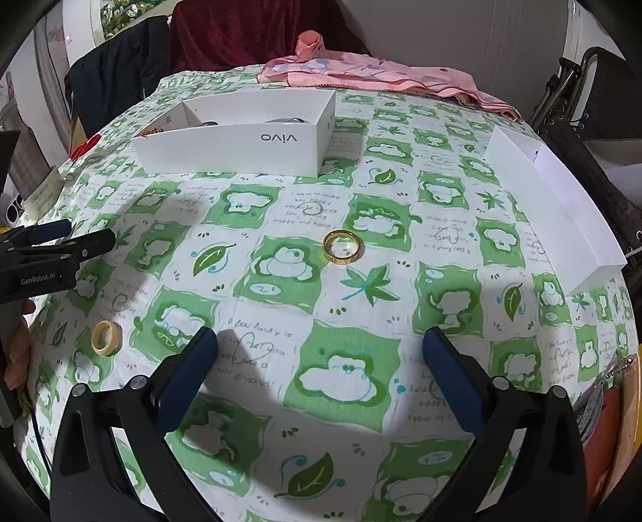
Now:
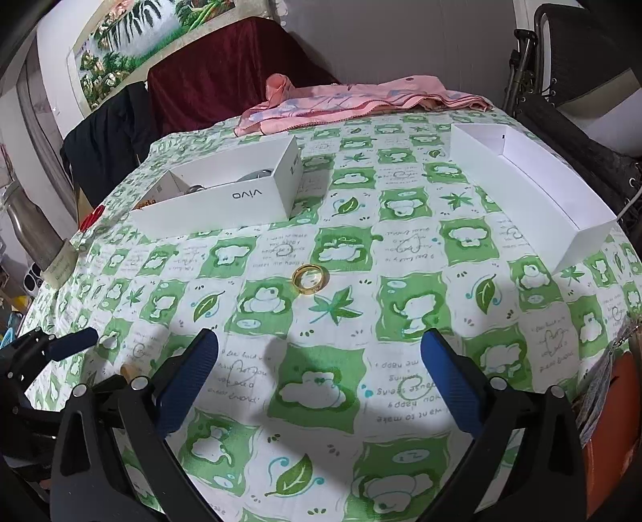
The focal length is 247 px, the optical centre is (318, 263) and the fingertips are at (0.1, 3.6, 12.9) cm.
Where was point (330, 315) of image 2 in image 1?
[365, 293]
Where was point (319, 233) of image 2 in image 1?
[354, 198]
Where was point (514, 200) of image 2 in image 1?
[543, 215]
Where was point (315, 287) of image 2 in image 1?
[349, 257]
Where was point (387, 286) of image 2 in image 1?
[425, 274]
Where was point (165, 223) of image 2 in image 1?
[170, 156]
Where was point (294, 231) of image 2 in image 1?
[325, 191]
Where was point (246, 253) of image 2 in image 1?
[265, 204]
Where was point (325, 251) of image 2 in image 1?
[361, 219]
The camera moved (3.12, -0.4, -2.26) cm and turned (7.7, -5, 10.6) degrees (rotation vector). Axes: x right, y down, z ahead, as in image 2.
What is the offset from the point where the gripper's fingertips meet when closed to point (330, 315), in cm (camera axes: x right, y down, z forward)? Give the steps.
In image 1: (365, 293)
Lens distortion: small
Corrected for the turn = (365, 293) rotated by (-7.7, 5, -10.6) degrees = (397, 317)
Shift in x = 397 - 330 = 67 px
Pixels from centre = 397 - 318 = 79 px
Depth = (focal length * move right - pixels from centre * move ahead) / shift = (247 * 3.12 - 79 * (-2.26)) / 67 = (770.64 - (-178.54)) / 67 = 949.18 / 67 = 14.2 cm
Right of the camera = (x - centre x) * depth / focal length = (330 - 318) * 14.2 / 247 = 0.7 cm
Down from the camera = (y - centre y) * depth / focal length = (315 - 263) * 14.2 / 247 = 3.0 cm
Offset = (right, down, depth) - fingertips = (0.7, 3.0, 14.2) - (0.1, 3.6, 12.9) = (0.6, -0.6, 1.3) cm
Would the fingertips close on that exact spot? maybe
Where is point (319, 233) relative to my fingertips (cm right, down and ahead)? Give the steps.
In image 1: (354, 198)
Lens distortion: small
Corrected for the turn = (354, 198) rotated by (-7.7, 5, -10.6) degrees = (365, 224)
Shift in x = 365 - 319 = 46 px
Pixels from centre = 365 - 318 = 47 px
Depth = (focal length * move right - pixels from centre * move ahead) / shift = (247 * 3.12 - 47 * (-2.26)) / 46 = (770.64 - (-106.22)) / 46 = 876.86 / 46 = 19.1 cm
Right of the camera = (x - centre x) * depth / focal length = (319 - 318) * 19.1 / 247 = 0.1 cm
Down from the camera = (y - centre y) * depth / focal length = (233 - 263) * 19.1 / 247 = -2.3 cm
Offset = (right, down, depth) - fingertips = (0.1, -2.3, 19.1) - (0.1, 3.6, 12.9) = (0.0, -5.9, 6.2) cm
Would the fingertips close on that exact spot? no
